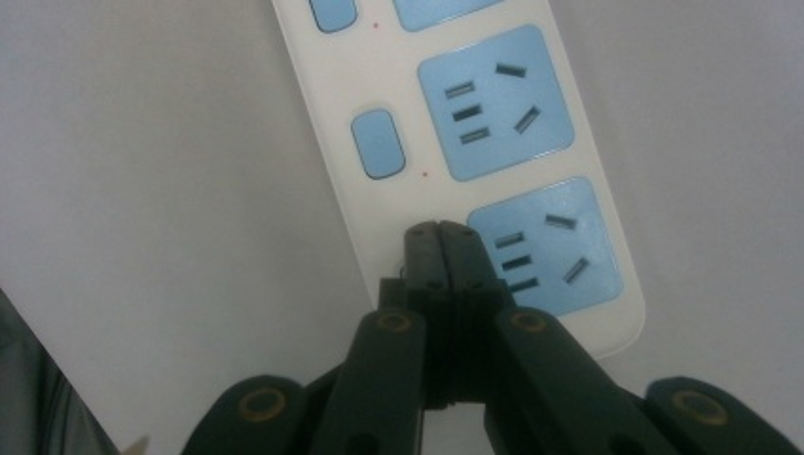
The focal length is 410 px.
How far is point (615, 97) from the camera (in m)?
0.134
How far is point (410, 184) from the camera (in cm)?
11.1
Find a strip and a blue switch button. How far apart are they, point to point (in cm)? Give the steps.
Strip: at (378, 217), depth ≈ 11.3 cm
Blue switch button: at (378, 145), depth ≈ 11.1 cm
Difference across the image ≈ 1.9 cm
Depth difference = 11.3 − 11.1 = 0.2 cm
Distance = √(difference across the image² + depth difference²) = √(1.9² + 0.2²) = 1.9 cm
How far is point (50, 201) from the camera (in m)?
0.146
